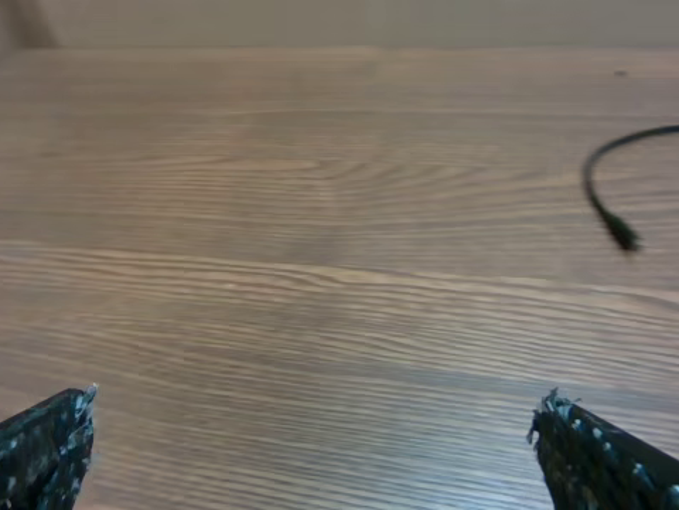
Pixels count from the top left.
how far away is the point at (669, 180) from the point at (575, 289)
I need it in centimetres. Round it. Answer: About 15 cm
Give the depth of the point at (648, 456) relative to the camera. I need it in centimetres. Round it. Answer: About 7 cm
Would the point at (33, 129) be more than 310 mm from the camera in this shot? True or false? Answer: True
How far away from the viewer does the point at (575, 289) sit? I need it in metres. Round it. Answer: About 0.28 m
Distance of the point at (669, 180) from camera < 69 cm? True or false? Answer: True
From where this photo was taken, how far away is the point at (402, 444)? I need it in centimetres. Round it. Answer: About 22 cm
